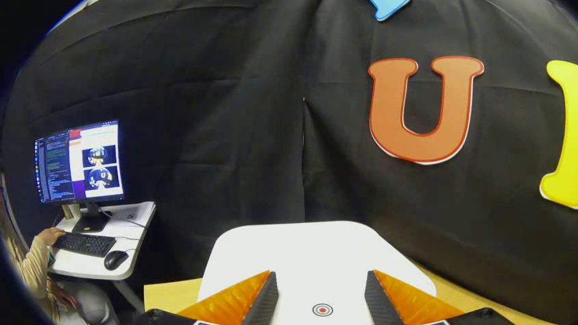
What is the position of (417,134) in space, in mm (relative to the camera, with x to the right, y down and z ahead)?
(270, -75, 410)

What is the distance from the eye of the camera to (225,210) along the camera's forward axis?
0.821 metres

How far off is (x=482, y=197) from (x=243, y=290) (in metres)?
0.411

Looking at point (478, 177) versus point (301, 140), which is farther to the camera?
point (301, 140)

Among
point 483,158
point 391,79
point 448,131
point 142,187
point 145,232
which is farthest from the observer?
point 142,187

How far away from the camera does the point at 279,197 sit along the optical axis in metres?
0.810

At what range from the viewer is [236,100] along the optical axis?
0.732 m

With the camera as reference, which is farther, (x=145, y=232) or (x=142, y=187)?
(x=142, y=187)

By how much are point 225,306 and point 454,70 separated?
20.85 inches

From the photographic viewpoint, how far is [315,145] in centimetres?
74.0

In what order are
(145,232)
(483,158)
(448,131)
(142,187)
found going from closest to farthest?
(483,158) → (448,131) → (145,232) → (142,187)

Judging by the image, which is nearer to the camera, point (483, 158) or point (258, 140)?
point (483, 158)

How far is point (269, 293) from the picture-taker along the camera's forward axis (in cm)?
11.7

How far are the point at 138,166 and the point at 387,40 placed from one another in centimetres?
99.0

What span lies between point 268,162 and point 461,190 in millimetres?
612

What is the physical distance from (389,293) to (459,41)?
0.532 metres

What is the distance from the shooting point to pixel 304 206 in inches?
32.15

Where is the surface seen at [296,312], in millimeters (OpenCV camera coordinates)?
(0, 116, 119)

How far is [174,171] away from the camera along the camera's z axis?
78.3 cm

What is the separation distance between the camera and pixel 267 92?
72.9 centimetres

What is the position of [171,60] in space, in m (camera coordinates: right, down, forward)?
(-0.455, -0.436, 0.650)

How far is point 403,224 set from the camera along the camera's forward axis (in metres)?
0.452

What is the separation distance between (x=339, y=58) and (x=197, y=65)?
490 mm
